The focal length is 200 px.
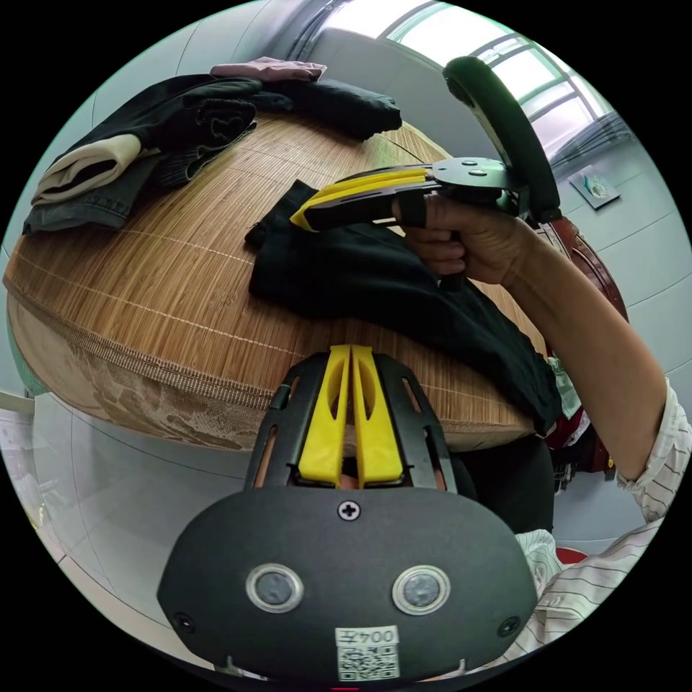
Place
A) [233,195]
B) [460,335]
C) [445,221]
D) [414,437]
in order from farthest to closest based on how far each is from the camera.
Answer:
[460,335] → [233,195] → [445,221] → [414,437]

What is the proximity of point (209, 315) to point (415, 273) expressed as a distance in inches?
9.50

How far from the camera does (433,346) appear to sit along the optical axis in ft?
0.82

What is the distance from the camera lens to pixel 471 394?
26.7 cm

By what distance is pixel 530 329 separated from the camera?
1.867 ft

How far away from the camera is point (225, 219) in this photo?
0.550 ft

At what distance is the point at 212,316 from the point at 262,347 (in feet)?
0.17

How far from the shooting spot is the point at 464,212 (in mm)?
108

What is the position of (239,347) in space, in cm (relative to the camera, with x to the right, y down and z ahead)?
(-8.7, -0.5, 15.0)

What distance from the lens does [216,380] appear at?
13.6 centimetres

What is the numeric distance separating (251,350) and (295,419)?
10.0 centimetres

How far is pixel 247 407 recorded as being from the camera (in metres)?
0.14

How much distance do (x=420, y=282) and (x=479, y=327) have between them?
14.7 cm

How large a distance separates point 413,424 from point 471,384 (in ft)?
0.83

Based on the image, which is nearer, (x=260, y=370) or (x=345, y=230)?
(x=260, y=370)

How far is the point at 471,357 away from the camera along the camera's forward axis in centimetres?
26.9

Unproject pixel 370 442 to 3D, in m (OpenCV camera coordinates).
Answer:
(0.008, 0.033, 0.071)

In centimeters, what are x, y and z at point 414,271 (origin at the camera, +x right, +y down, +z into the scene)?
(8.7, -10.7, 24.8)

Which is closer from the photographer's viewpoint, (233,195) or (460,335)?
(233,195)

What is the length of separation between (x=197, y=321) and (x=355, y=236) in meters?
0.20

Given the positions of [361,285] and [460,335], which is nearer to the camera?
[361,285]

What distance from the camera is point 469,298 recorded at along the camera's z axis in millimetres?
317

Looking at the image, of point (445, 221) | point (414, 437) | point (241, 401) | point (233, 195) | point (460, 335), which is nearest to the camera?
point (414, 437)
